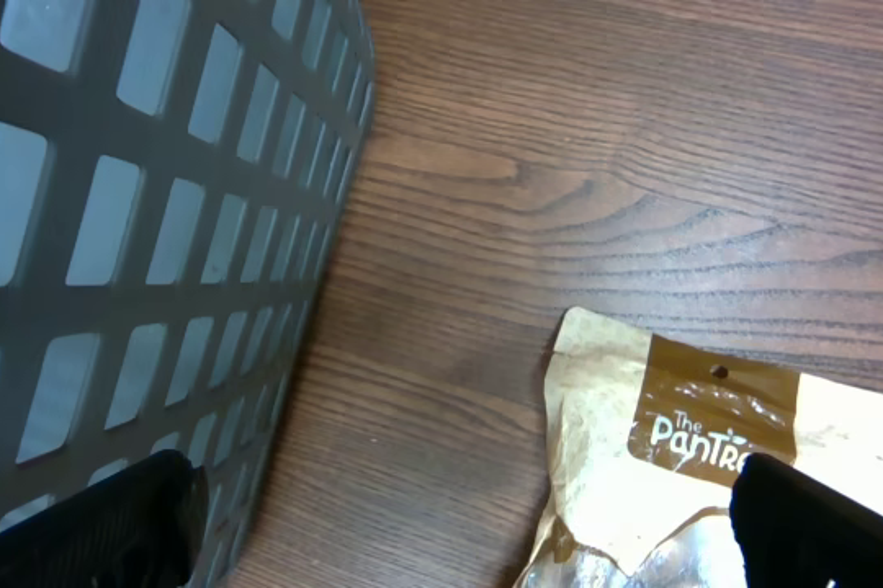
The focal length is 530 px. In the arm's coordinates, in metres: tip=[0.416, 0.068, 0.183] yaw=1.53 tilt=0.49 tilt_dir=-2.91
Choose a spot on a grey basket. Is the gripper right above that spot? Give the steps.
Grey basket: pixel (149, 124)
Spot straight below the gripper: (499, 366)
Gap right in the picture ≈ -0.066 m
Gap up in the picture ≈ 0.069 m
Picture right, in the arm's axes = (cos(yaw), sin(yaw)) = (cos(1.53), sin(1.53)) = (0.041, 0.999)
Picture up, in the arm's axes = (-sin(yaw), cos(yaw)) = (-0.999, 0.041)
Move = gap right * picture right + gap up * picture up = -0.066 * (0.041, 0.999) + 0.069 * (-0.999, 0.041) = (-0.072, -0.063) m
Target = tip + move = (0.416, 0.068) + (-0.072, -0.063) = (0.344, 0.005) m
Distance to move = sqrt((-0.072)^2 + (-0.063)^2) = 0.096 m
Lined up (within 0.02 m)? 0.096 >= 0.02, so no
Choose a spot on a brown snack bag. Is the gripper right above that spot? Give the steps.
Brown snack bag: pixel (666, 409)
Spot straight below the gripper: (499, 366)
Gap right in the picture ≈ 0.078 m
Gap up in the picture ≈ -0.014 m
Picture right, in the arm's axes = (cos(yaw), sin(yaw)) = (cos(1.53), sin(1.53)) = (0.041, 0.999)
Picture up, in the arm's axes = (-sin(yaw), cos(yaw)) = (-0.999, 0.041)
Move = gap right * picture right + gap up * picture up = 0.078 * (0.041, 0.999) + (-0.014) * (-0.999, 0.041) = (0.017, 0.077) m
Target = tip + move = (0.416, 0.068) + (0.017, 0.077) = (0.433, 0.145) m
Distance to move = sqrt(0.017^2 + 0.077^2) = 0.079 m
Lined up (within 0.02 m)? 0.079 >= 0.02, so no
